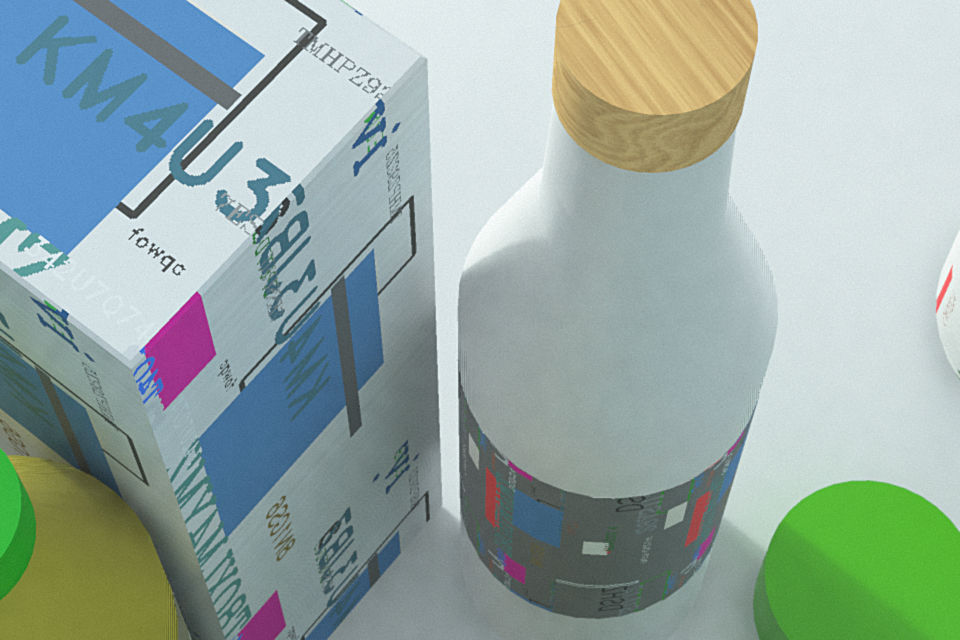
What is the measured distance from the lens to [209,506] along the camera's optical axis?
386 millimetres

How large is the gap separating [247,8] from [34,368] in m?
0.073

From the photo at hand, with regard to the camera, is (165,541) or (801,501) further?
(801,501)

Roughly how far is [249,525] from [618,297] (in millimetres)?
96

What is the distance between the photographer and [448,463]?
21.00 inches

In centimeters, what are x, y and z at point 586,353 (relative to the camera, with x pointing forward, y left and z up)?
(37.0, -1.8, -0.6)

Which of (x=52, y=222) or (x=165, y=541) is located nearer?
(x=52, y=222)

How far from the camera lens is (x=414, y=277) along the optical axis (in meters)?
0.405

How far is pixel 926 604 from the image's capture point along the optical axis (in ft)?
1.620

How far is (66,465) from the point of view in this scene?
399mm

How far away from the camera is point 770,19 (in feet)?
1.939

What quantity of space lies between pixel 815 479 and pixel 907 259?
0.068 meters

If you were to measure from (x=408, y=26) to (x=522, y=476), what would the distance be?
0.211 metres

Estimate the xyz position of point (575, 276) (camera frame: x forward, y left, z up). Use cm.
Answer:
(36.0, -1.6, 0.7)

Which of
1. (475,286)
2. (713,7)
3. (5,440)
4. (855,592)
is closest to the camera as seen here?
(713,7)

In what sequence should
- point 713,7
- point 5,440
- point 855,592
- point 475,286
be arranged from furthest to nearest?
point 855,592 → point 5,440 → point 475,286 → point 713,7

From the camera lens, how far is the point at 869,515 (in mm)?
503

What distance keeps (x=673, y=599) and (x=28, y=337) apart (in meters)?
0.187

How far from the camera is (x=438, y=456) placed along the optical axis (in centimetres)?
49.7

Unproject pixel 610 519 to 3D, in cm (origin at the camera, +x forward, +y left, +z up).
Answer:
(41.7, -2.6, -3.9)

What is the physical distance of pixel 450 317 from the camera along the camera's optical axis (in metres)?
0.551

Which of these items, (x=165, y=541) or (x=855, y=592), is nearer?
(x=165, y=541)

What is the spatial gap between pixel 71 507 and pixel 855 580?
0.663 feet
